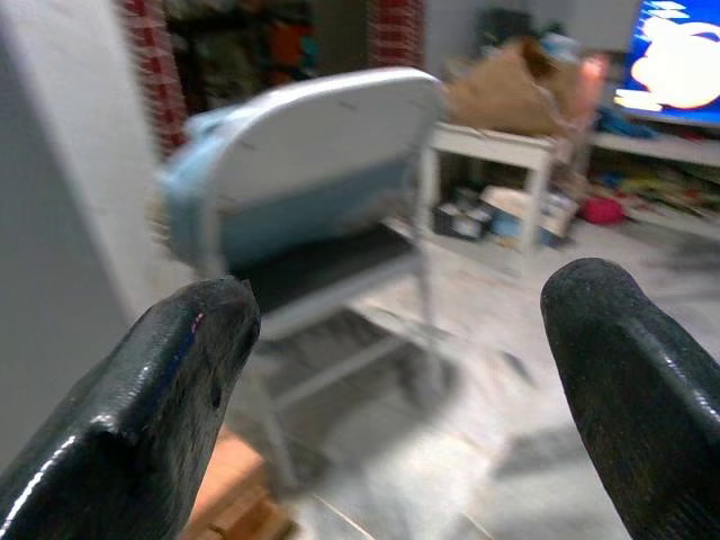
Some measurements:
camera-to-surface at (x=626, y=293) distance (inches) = 3.1
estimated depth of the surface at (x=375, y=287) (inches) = 33.7
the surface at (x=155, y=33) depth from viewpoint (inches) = 35.3
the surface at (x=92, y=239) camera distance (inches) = 20.4
